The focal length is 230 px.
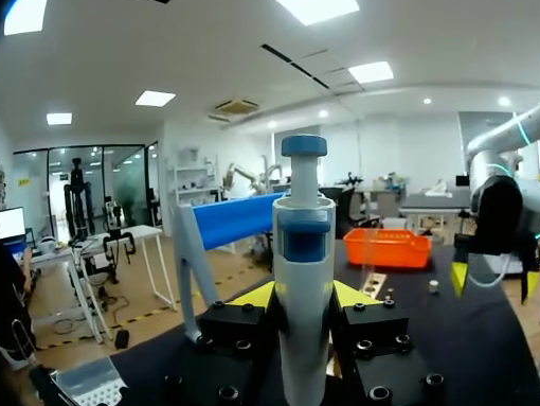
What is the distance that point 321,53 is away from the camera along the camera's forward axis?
231.4 cm

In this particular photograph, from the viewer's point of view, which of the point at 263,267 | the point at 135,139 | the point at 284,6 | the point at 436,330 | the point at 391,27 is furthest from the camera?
the point at 135,139

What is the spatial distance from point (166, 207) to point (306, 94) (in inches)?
148.44

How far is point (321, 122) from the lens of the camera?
5.51 meters

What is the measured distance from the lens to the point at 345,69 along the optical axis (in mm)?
2720

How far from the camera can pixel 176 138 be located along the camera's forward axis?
468.7 centimetres

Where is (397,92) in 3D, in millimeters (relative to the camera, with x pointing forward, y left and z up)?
(3193, -2211, 1992)

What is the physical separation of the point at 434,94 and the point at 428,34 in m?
2.00

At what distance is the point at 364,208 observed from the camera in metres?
4.08

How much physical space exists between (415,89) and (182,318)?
452.2 cm

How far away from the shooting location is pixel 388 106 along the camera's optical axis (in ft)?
13.20

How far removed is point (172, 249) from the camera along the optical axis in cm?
371.8

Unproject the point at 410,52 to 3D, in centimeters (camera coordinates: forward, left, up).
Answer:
(196.5, -170.0, 194.0)

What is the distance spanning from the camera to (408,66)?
2.34 metres

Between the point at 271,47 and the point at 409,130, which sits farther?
the point at 409,130

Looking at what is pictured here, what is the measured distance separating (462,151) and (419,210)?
389.2 cm

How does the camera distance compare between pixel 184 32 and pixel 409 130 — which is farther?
pixel 409 130

